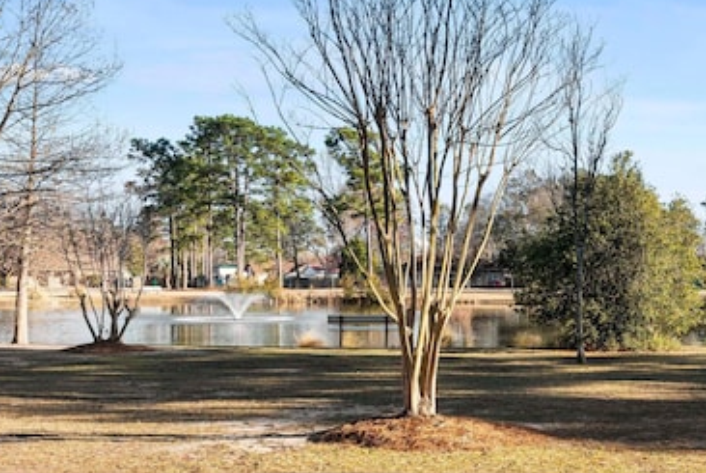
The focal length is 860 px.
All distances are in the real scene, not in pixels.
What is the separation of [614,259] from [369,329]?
461 inches

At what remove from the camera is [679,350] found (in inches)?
783

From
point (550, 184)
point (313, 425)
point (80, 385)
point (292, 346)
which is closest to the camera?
point (313, 425)

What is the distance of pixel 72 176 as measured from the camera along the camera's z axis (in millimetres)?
17803

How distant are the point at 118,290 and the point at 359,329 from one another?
10.2 metres

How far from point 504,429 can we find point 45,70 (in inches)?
495

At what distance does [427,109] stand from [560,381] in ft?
20.7

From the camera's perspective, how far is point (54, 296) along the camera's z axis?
54525 mm

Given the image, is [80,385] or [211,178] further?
[211,178]

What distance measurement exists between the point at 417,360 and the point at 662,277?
13.8 m

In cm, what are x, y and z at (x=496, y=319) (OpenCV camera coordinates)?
(582, 336, 3423)

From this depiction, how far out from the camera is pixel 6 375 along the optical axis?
14.1 metres

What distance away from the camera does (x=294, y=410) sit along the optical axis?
32.1 feet

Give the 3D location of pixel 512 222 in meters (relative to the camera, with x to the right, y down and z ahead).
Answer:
(11.11, -0.93, 59.38)

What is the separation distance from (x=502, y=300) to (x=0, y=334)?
29054mm

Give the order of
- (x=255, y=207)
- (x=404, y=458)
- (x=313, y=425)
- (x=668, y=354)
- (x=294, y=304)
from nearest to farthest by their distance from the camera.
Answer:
(x=404, y=458)
(x=313, y=425)
(x=668, y=354)
(x=294, y=304)
(x=255, y=207)

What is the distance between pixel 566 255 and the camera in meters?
20.9

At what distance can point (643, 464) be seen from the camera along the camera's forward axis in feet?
21.3

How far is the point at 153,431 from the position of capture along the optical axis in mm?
8408

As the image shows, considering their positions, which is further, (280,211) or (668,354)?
(280,211)

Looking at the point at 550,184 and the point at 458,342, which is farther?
the point at 550,184

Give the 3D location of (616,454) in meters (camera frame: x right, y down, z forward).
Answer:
(2.19, 1.81, 6.93)

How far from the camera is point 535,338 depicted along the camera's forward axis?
23.2 meters
